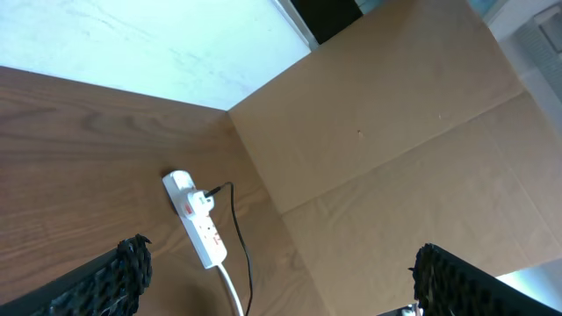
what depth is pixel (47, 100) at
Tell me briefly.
Estimated at 439 millimetres.
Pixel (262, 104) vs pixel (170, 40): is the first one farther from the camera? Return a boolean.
true
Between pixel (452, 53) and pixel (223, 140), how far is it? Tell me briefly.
679 millimetres
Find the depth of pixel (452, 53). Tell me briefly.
It's 746 millimetres away.
